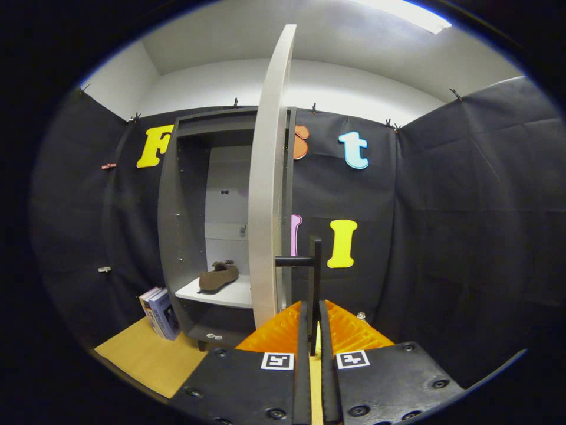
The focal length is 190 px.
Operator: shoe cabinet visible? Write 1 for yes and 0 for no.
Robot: 1
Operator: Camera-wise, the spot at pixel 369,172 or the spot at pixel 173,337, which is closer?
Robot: The spot at pixel 173,337.
